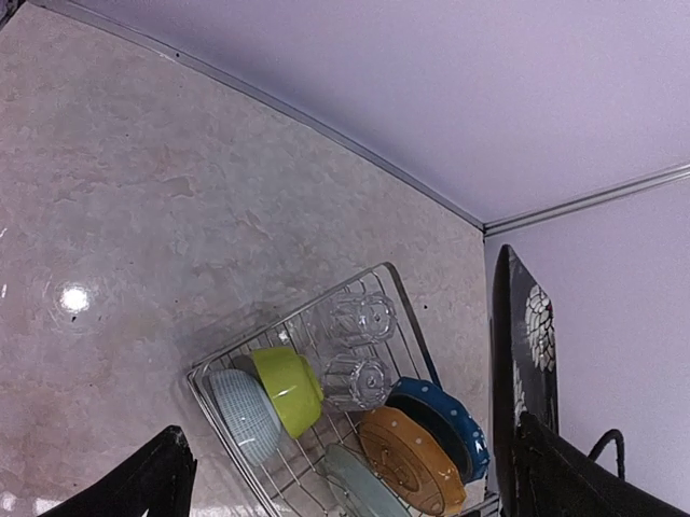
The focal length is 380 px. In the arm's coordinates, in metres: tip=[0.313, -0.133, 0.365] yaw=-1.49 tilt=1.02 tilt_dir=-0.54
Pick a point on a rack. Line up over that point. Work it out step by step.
Rack: pixel (288, 484)
Going straight down, the gripper lands at: (122, 385)
Error right in the picture ~ 0.219 m
Error up in the picture ~ -0.131 m
Picture right, in the arm's axes = (cos(yaw), sin(yaw)) = (cos(-1.49), sin(-1.49)) = (0.081, -0.997)
Picture up, in the arm's axes = (-sin(yaw), cos(yaw)) = (0.997, 0.081)
Move = error right * picture right + error up * picture up = 0.219 * (0.081, -0.997) + (-0.131) * (0.997, 0.081) = (-0.113, -0.229) m
Target = tip + move = (0.313, -0.133) + (-0.113, -0.229) = (0.200, -0.362) m
Distance to move = sqrt((-0.113)**2 + (-0.229)**2) = 0.255 m
Lined up before moving (within 0.02 m)? 0.255 >= 0.02, so no
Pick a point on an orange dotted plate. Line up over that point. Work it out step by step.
Orange dotted plate: pixel (403, 452)
Going straight down, the gripper lands at: (122, 385)
Error right in the picture ~ 0.296 m
Error up in the picture ~ -0.079 m
Picture right, in the arm's axes = (cos(yaw), sin(yaw)) = (cos(-1.49), sin(-1.49)) = (0.081, -0.997)
Picture up, in the arm's axes = (-sin(yaw), cos(yaw)) = (0.997, 0.081)
Move = error right * picture right + error up * picture up = 0.296 * (0.081, -0.997) + (-0.079) * (0.997, 0.081) = (-0.055, -0.302) m
Target = tip + move = (0.313, -0.133) + (-0.055, -0.302) = (0.258, -0.435) m
Distance to move = sqrt((-0.055)**2 + (-0.302)**2) = 0.307 m
Lined up before moving (within 0.02 m)? 0.307 >= 0.02, so no
